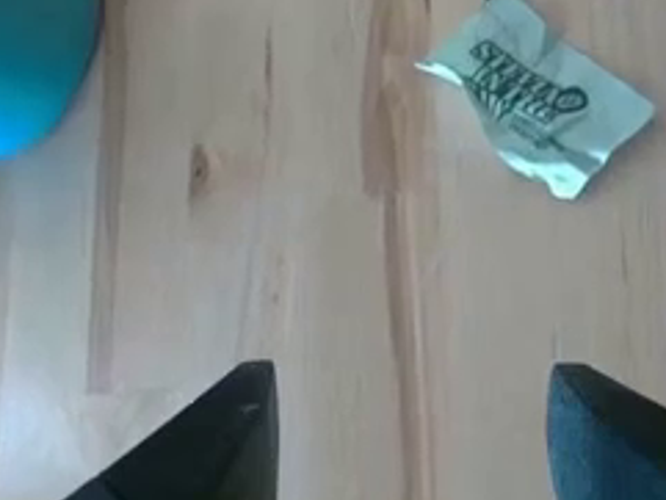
<question>Which is the closer of the two, point 410,261 or point 181,283?
1) point 410,261 2) point 181,283</question>
<answer>1)</answer>
<question>Which is the closer of the two, point 368,266 or point 189,263?
1) point 189,263 2) point 368,266</question>
<answer>2)</answer>
<question>Which is the closer of the two, point 576,230 or point 368,6?
1) point 368,6 2) point 576,230</question>
<answer>2)</answer>
<question>Give me the range from the camera to point 402,379.
1) 470 millimeters 2) 230 millimeters 3) 1971 millimeters 4) 963 millimeters</question>
<answer>2)</answer>
<question>How far apart, point to point, are point 189,263 and point 181,283?</question>
<answer>7 millimeters</answer>
<question>how far away is point 368,6 from point 402,379
1) 62 millimeters 2) 36 millimeters 3) 108 millimeters 4) 187 millimeters</question>
<answer>3)</answer>
